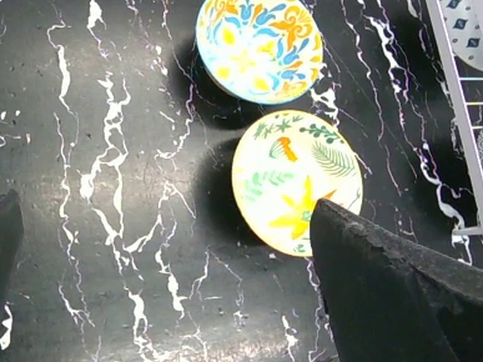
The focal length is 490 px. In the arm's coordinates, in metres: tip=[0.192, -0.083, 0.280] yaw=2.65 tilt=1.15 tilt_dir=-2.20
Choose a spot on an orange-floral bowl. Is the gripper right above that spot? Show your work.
Orange-floral bowl: at (257, 36)
Going straight down, the gripper lands at: (76, 248)
Error right in the image: about 0.166 m
Error up in the image: about 0.206 m
Image right, in the arm's axes = (cos(yaw), sin(yaw)) = (cos(2.65), sin(2.65)) = (-0.882, 0.472)
Image up, in the arm's axes = (-sin(yaw), cos(yaw)) = (-0.472, -0.882)
Move = error right * image right + error up * image up = 0.166 * (-0.882, 0.472) + 0.206 * (-0.472, -0.882) = (-0.244, -0.103) m
Target = tip + move = (0.192, -0.083) + (-0.244, -0.103) = (-0.052, -0.186) m
Length of the move = sqrt((-0.244)^2 + (-0.103)^2) = 0.265 m
Lined up (within 0.02 m)? 0.265 >= 0.02, so no
